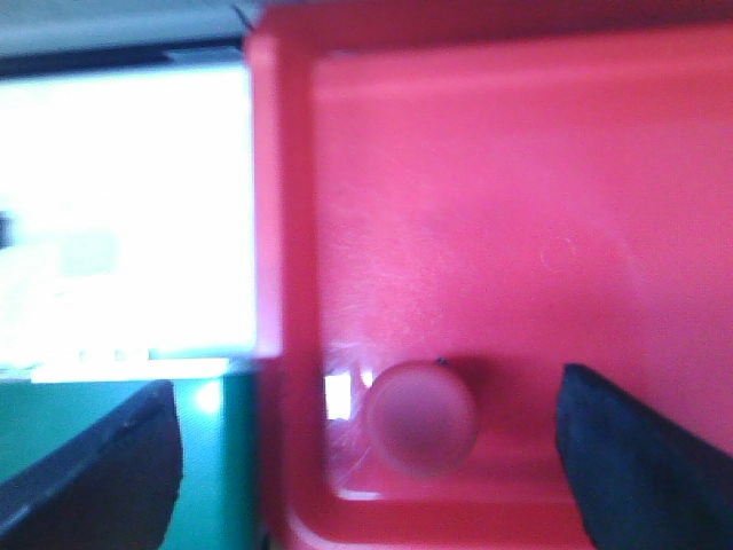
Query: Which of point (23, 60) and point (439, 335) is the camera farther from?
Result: point (23, 60)
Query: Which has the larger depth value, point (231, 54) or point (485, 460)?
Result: point (231, 54)
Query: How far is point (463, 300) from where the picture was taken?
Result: roughly 0.258 meters
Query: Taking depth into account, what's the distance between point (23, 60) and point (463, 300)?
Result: roughly 0.257 meters
